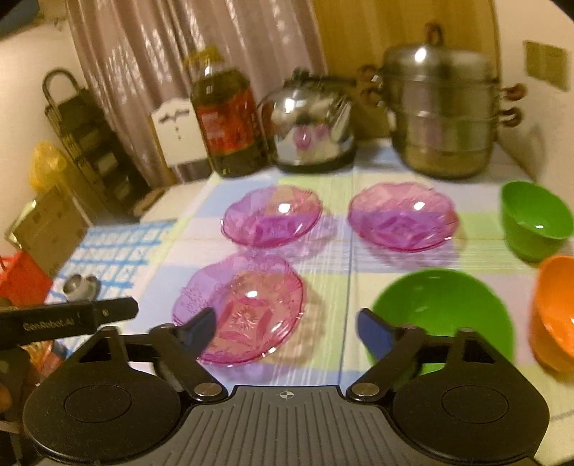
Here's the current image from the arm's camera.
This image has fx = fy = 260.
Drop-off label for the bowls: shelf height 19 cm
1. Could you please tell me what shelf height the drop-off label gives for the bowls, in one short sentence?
The label gives a shelf height of 19 cm.
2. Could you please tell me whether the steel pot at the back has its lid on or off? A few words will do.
Lid on
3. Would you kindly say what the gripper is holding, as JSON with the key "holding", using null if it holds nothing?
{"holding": null}
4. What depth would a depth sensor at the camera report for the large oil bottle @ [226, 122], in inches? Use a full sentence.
In camera coordinates, the large oil bottle @ [226, 122] has a depth of 23.2 inches.
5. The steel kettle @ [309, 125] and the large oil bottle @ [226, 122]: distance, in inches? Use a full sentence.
The vector from the steel kettle @ [309, 125] to the large oil bottle @ [226, 122] has a length of 7.8 inches.
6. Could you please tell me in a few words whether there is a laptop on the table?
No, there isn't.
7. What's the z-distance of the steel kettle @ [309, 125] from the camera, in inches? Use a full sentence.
The camera is separated from the steel kettle @ [309, 125] by 22.1 inches.
